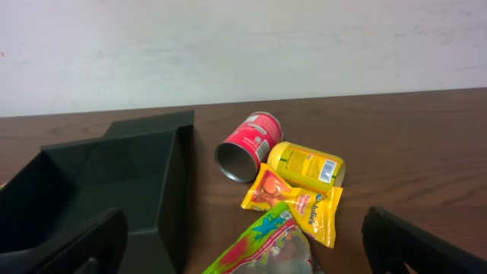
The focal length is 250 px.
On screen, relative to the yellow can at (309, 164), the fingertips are lower.
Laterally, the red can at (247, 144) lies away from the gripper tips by 7 mm to the right.
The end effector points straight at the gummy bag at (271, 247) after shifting 28 mm to the right and 122 mm down.
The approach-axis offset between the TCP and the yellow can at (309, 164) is 189 mm.
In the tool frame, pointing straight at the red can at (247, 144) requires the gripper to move down.
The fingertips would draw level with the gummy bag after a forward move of 96 mm.
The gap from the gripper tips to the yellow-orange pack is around 197 mm.
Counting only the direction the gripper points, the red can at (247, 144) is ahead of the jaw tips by 231 mm.
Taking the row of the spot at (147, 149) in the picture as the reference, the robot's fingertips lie below it.
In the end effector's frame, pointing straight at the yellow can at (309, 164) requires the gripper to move down.
